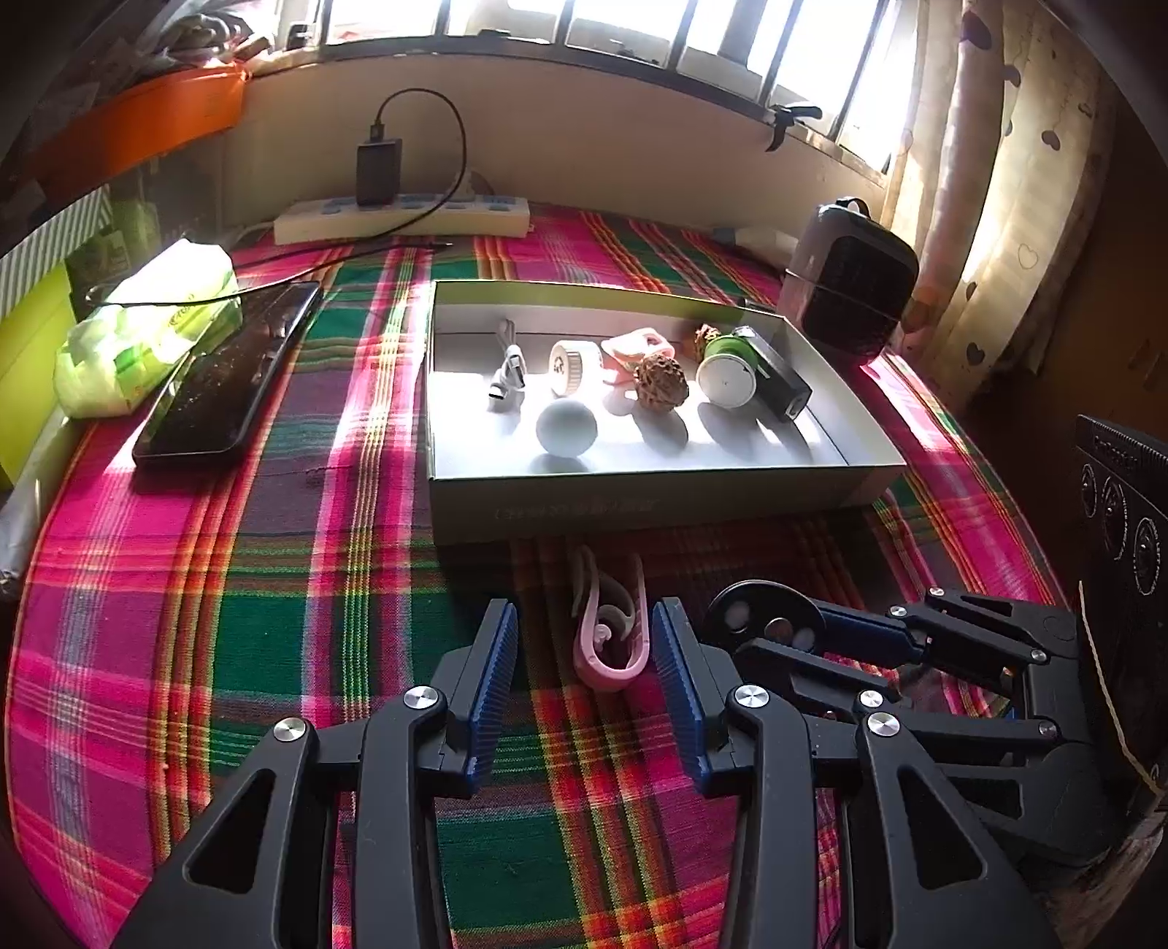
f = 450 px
Locate the brown knobbly nut in 3D relative to the camera. Output x, y, z in cm, where the axes are x right, y down, z forward.
(3.8, -5.5, 21.4)

Where in 3D space is the white-and-green spool, relative to the camera? Use the camera axes x right, y down, z forward and give the answer in cm.
(7.8, -6.5, 23.5)

How many cm is the white roll from the camera along each axis? The axes are x right, y down, z forward; give signed x, y, z.
(-0.4, -6.1, 20.4)

